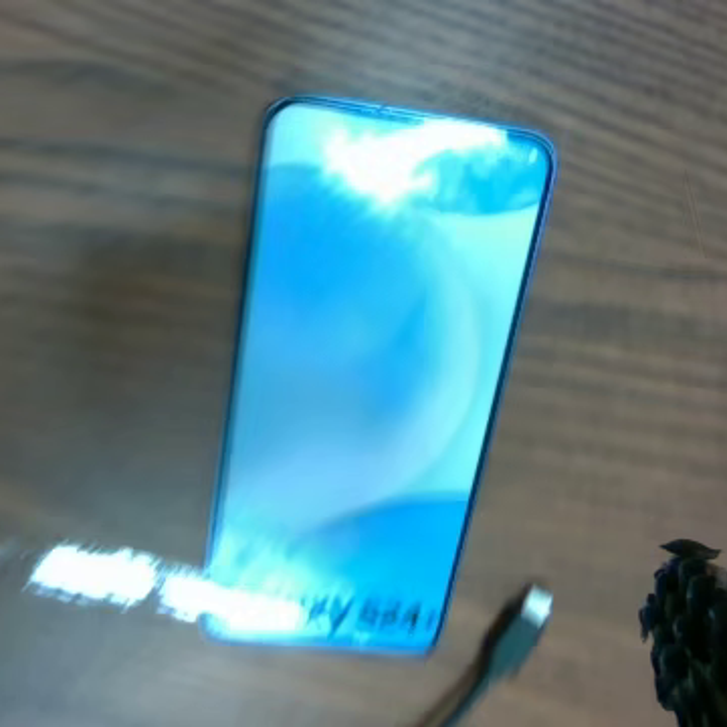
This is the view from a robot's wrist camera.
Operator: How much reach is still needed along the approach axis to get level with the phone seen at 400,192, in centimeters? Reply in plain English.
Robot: Projected onto the approach axis, the distance from the fingertips to the phone seen at 400,192 comes to 9.9 centimeters.
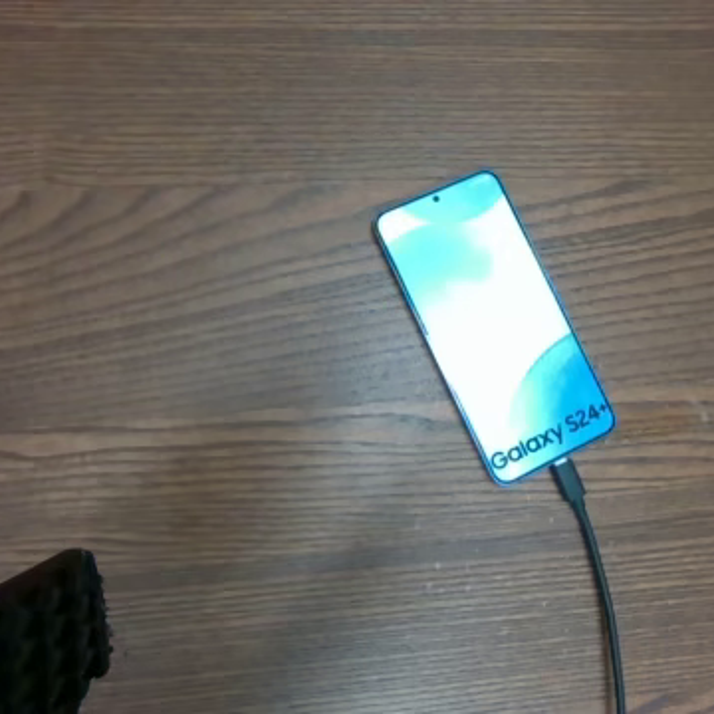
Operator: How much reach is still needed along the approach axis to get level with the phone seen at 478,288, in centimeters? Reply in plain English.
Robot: Projected onto the approach axis, the distance from the fingertips to the phone seen at 478,288 comes to 25.4 centimeters.
